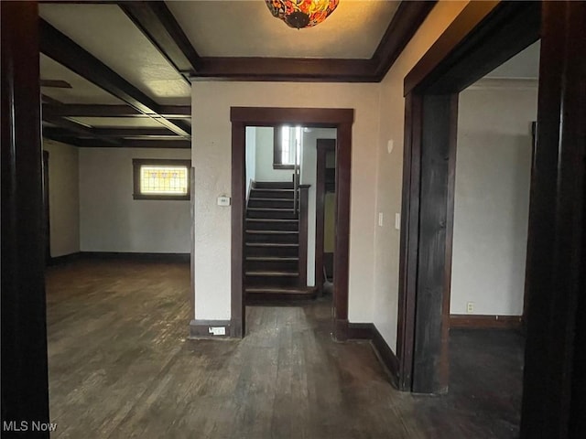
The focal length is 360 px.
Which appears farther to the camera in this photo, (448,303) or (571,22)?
(448,303)

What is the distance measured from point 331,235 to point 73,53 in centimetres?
609

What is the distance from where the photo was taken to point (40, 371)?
2.75 feet

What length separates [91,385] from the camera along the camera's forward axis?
2.52 meters

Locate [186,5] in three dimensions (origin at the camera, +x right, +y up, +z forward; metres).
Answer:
(-0.68, 1.37, 2.33)

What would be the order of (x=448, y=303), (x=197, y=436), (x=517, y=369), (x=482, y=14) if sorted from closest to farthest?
(x=482, y=14)
(x=197, y=436)
(x=448, y=303)
(x=517, y=369)

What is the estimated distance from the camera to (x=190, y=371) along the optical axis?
274 centimetres

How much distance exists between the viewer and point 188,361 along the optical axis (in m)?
2.92

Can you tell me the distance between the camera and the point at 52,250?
6965 millimetres

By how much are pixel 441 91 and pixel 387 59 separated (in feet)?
2.41

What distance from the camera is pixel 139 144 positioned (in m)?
7.57

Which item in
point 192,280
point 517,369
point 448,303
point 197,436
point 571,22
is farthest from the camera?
point 192,280

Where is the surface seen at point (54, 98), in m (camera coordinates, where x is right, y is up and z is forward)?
(-3.00, 1.53, 4.57)

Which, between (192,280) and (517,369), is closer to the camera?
(517,369)

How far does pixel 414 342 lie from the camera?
2436mm

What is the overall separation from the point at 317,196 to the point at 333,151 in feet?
2.39

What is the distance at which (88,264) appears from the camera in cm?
718

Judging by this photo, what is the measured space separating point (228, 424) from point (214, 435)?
4.6 inches

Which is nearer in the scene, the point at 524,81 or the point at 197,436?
the point at 197,436

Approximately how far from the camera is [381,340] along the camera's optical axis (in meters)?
3.04

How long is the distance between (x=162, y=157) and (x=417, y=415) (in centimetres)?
697

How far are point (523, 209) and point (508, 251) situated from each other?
462 millimetres

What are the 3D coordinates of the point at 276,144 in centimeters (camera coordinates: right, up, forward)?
(-38, 169, 824)
